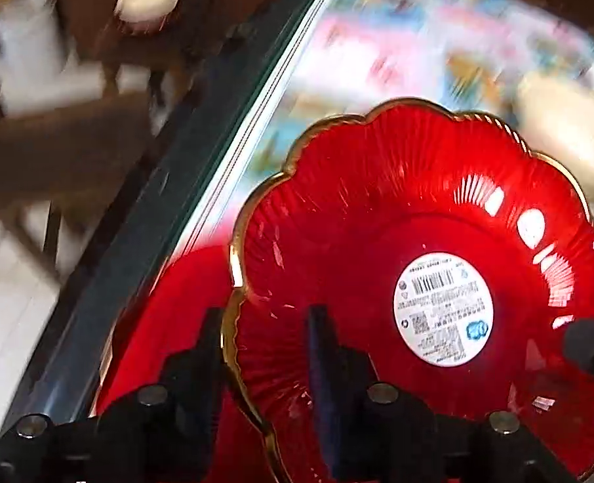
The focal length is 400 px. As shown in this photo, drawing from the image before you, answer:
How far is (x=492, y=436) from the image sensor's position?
67 millimetres

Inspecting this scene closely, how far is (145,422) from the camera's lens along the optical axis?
0.070 m

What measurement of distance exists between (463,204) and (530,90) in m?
0.244

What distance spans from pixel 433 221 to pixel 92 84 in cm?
171.2

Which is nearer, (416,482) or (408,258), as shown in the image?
(416,482)

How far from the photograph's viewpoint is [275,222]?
144 millimetres

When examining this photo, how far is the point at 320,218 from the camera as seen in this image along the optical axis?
6.14 inches

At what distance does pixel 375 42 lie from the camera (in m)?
0.410

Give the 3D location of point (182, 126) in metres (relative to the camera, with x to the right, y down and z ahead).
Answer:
(-0.094, -0.095, 0.316)

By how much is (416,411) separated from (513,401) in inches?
3.95

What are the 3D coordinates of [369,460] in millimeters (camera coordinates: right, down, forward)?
(15, 43, 71)

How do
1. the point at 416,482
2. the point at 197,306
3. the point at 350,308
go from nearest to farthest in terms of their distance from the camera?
the point at 416,482
the point at 350,308
the point at 197,306

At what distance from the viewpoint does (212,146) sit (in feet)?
1.001

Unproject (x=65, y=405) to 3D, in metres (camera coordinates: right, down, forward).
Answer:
(-0.131, 0.098, 0.193)

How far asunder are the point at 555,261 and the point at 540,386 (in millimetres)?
60

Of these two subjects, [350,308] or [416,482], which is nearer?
[416,482]

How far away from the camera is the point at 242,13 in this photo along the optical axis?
4.371 ft

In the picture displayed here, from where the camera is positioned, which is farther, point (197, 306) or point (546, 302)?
point (197, 306)

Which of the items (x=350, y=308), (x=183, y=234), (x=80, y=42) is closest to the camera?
(x=350, y=308)

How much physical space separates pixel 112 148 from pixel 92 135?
0.063 meters

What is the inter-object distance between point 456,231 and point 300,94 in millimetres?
224

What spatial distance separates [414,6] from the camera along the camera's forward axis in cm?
47.7

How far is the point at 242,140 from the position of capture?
312 mm
